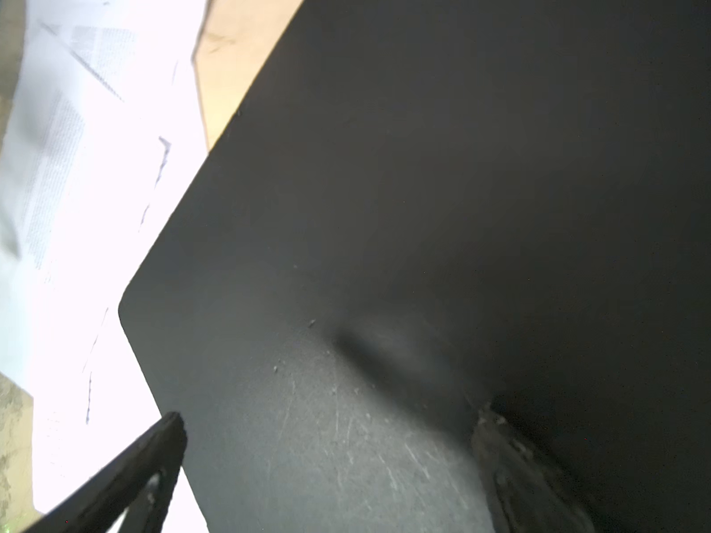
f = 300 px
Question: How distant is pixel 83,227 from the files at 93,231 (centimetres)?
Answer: 1.8 cm

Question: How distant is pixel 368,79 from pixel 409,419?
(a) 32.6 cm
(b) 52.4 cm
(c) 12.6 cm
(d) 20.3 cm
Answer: c

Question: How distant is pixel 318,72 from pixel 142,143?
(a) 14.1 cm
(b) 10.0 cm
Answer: a

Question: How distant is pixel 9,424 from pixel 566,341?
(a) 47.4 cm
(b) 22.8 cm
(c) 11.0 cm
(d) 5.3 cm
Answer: a

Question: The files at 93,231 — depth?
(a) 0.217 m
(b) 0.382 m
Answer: a

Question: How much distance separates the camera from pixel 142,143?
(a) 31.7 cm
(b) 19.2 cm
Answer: b

